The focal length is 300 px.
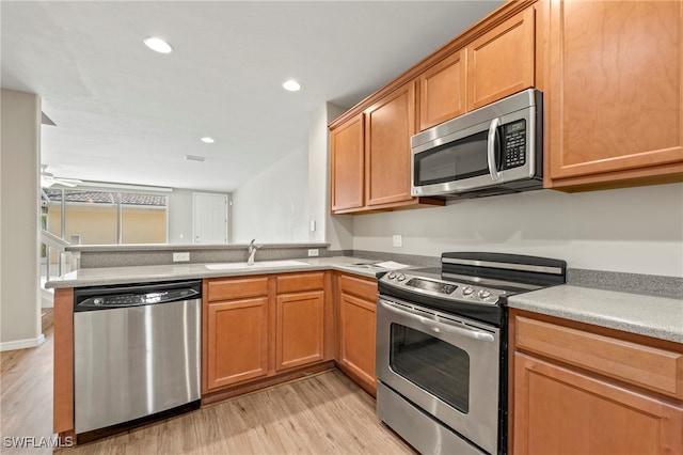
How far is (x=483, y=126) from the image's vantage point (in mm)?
1600

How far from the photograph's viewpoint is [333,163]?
3043 mm

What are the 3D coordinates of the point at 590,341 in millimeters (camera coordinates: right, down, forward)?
(845, 385, 1021)

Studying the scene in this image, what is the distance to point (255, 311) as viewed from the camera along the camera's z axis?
217cm

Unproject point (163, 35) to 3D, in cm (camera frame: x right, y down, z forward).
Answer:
(-121, -131, 206)

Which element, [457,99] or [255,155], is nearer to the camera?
[457,99]

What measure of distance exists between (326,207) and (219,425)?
2.00 metres

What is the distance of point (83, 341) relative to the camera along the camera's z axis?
164 cm

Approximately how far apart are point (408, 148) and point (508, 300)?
4.21ft

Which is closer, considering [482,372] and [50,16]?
[482,372]

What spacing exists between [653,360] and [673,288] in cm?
60

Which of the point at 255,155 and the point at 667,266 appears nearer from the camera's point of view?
the point at 667,266

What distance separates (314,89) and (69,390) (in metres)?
2.77

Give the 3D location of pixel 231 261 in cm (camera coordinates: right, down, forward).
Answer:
(-98, 30, 268)

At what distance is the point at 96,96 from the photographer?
298cm

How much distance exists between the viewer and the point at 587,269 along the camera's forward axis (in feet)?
4.96

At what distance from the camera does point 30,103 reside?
297cm

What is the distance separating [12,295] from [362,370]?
346 centimetres

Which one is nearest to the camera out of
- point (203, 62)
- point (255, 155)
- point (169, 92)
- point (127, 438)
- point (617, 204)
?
point (617, 204)

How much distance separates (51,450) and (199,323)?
36.3 inches

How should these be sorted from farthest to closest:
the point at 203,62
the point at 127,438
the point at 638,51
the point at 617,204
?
the point at 203,62
the point at 127,438
the point at 617,204
the point at 638,51

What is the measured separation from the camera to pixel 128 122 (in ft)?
12.1

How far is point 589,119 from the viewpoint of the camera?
1.27m
